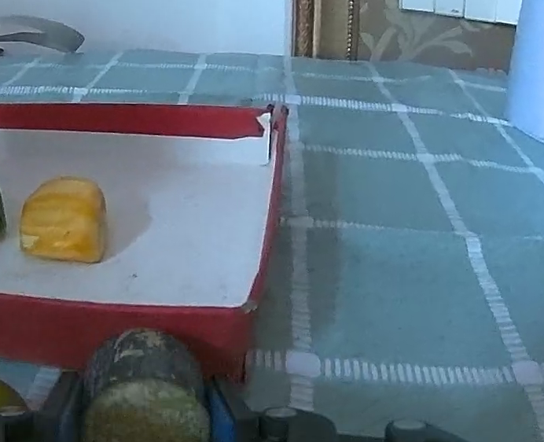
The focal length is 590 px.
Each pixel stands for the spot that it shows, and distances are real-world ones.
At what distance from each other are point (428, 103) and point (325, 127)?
131mm

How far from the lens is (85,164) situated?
338mm

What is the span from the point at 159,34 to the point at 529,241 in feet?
2.054

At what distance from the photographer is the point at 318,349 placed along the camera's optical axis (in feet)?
0.710

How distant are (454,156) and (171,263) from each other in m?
0.238

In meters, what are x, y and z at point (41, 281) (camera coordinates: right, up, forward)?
(-0.098, -0.026, 0.237)

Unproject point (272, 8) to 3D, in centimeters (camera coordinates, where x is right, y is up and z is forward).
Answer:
(0.9, 29.1, 77.3)

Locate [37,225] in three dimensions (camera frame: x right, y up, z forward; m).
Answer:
(-0.103, -0.001, 0.246)

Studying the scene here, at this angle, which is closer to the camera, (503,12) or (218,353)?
(218,353)

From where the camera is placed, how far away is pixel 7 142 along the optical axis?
1.138 ft

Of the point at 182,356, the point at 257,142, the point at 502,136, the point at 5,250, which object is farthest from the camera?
the point at 502,136

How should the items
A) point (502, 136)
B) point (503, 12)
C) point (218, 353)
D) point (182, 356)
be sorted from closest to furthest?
point (182, 356) < point (218, 353) < point (502, 136) < point (503, 12)

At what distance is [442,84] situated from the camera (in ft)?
1.857

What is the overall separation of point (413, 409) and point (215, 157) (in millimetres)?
203

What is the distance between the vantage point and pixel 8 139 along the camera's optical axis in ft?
1.140

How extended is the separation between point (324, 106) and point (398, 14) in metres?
0.292

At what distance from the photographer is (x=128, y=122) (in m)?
0.348

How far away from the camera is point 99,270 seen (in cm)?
24.8

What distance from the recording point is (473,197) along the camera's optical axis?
34.8 cm

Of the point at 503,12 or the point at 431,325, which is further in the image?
the point at 503,12

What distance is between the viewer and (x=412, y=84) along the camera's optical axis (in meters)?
0.560

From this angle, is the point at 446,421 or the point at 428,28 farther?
the point at 428,28

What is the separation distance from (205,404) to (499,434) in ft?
0.378
